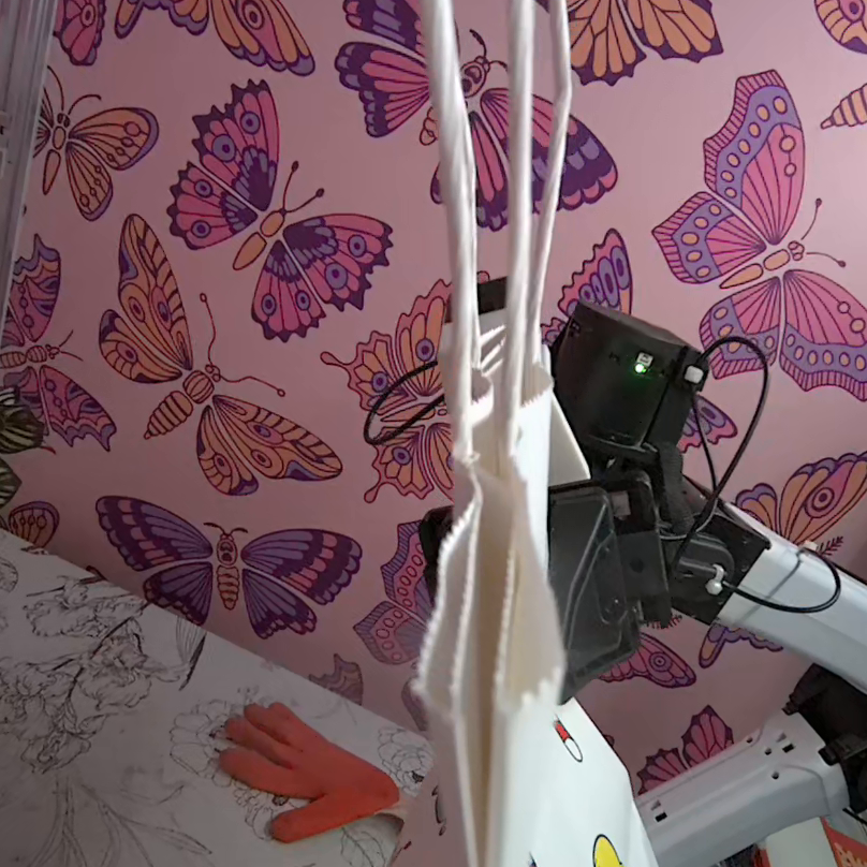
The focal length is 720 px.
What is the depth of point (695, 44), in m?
0.629
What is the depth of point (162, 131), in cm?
71.9
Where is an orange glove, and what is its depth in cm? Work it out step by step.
Position in the image: (283, 759)
Edge pixels: (227, 737), (353, 821)
Span in pixels = sqrt((353 - 227)**2 + (821 - 737)**2) = 151 px
True span ~ 14.4 cm
Distance from the camera = focal length * true span / span in pixels = 720 * 14.4 / 151 = 68.7 cm
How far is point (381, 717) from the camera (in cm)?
86.6
